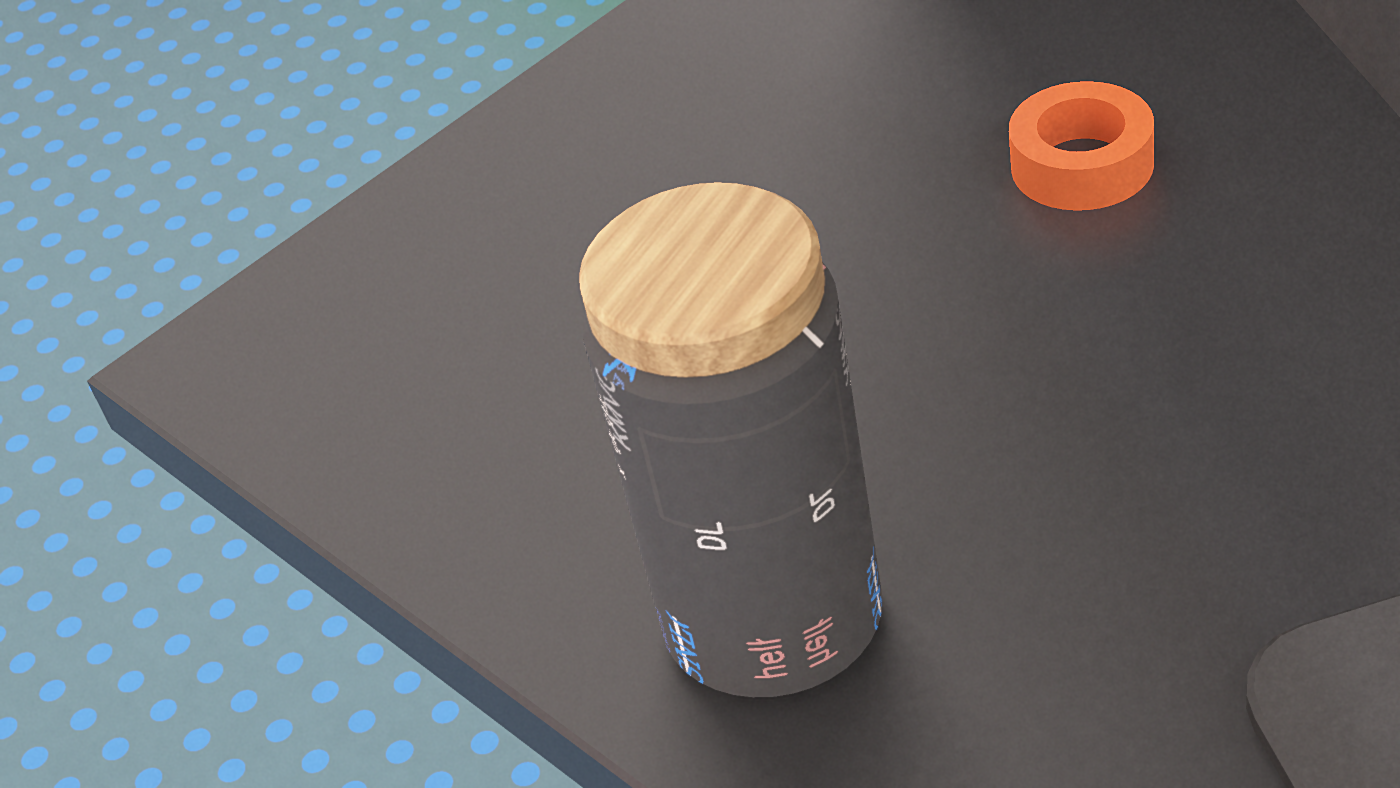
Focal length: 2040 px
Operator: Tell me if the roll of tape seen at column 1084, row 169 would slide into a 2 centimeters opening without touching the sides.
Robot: nope
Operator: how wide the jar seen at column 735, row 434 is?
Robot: approximately 6.7 centimeters
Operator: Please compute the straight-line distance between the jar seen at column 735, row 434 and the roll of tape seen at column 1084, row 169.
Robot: approximately 25.8 centimeters
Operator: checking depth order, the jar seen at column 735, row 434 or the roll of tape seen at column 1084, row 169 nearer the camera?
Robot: the jar
